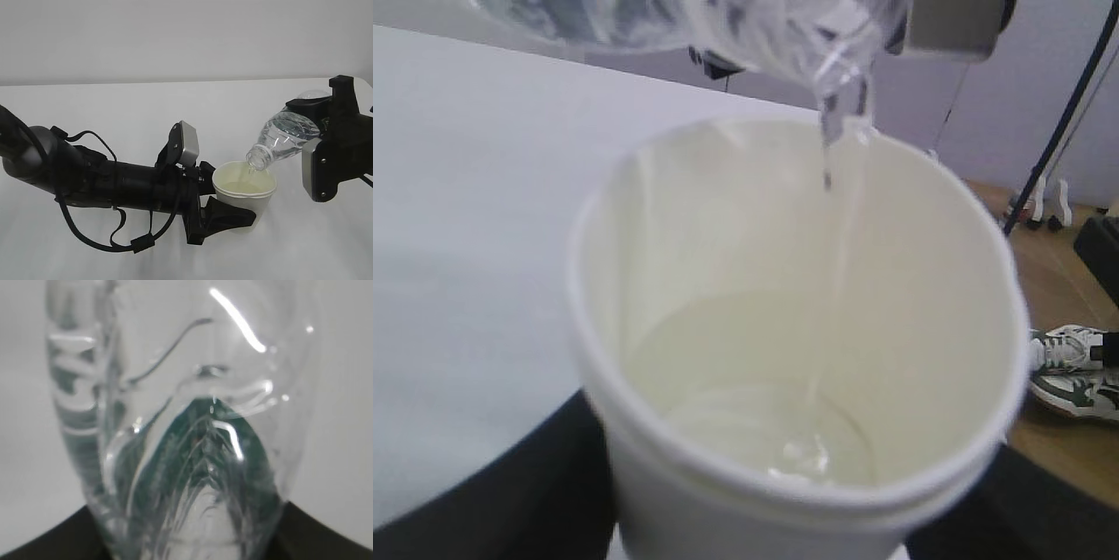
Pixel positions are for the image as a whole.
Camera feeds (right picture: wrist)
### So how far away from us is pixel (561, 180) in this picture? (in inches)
13.8 in

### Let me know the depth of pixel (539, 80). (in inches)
18.1 in

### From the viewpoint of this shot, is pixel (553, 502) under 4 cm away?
no

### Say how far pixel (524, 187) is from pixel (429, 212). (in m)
0.054 m

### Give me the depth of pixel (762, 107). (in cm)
49.6 cm

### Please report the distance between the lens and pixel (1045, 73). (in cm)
192.5 cm

